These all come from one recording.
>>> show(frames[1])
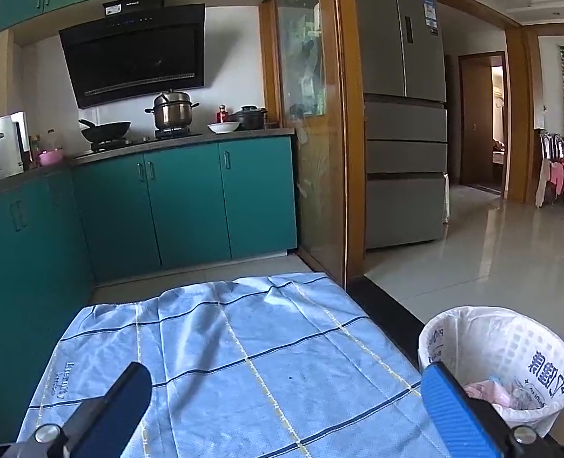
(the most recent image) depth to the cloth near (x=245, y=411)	0.3 m
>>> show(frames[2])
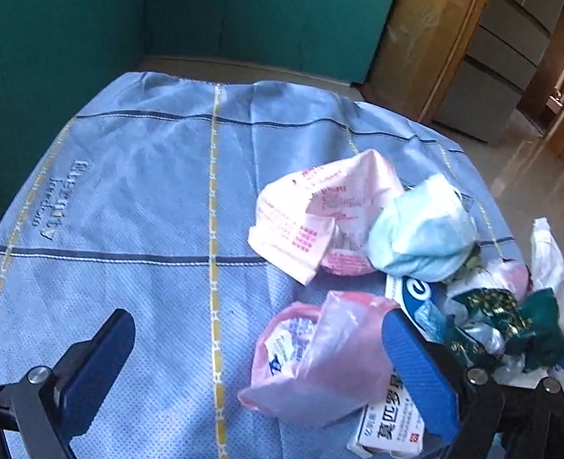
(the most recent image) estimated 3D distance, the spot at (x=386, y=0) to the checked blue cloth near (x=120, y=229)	1.7 m
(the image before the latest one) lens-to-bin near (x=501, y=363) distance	0.5 m
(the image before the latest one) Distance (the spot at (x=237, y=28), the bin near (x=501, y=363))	2.5 m
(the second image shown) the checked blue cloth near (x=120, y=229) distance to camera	0.2 m
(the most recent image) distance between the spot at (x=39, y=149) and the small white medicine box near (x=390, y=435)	1.0 m
